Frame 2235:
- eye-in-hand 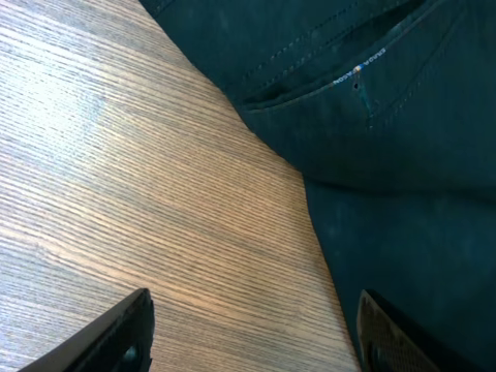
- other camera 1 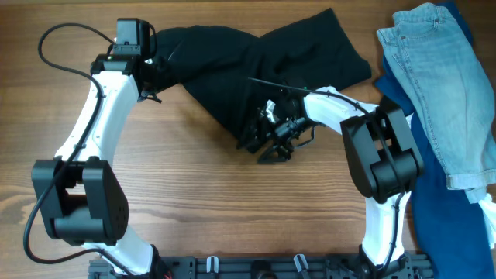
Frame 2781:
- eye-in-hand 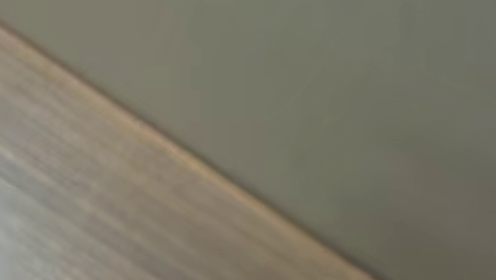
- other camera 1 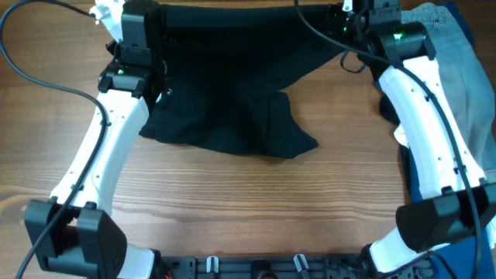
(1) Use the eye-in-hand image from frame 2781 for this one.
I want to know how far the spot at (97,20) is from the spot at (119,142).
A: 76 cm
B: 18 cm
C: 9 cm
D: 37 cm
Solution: C
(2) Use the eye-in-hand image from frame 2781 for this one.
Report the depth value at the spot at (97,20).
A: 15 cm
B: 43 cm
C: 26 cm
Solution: B
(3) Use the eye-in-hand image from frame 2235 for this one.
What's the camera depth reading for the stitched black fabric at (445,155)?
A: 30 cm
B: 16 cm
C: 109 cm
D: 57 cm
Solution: B
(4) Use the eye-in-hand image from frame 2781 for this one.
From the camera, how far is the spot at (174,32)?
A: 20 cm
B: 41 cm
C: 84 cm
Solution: B
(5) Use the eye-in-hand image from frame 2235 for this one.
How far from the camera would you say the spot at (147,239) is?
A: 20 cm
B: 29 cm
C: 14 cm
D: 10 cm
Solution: A
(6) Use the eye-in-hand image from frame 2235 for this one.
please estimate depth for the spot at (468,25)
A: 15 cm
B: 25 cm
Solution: A
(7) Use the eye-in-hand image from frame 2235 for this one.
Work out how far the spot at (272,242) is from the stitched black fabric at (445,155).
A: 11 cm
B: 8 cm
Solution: A
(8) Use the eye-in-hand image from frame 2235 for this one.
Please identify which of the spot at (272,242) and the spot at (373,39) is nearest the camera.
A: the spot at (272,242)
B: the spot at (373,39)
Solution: B
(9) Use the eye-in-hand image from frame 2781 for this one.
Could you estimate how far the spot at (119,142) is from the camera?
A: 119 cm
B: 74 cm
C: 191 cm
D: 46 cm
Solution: D
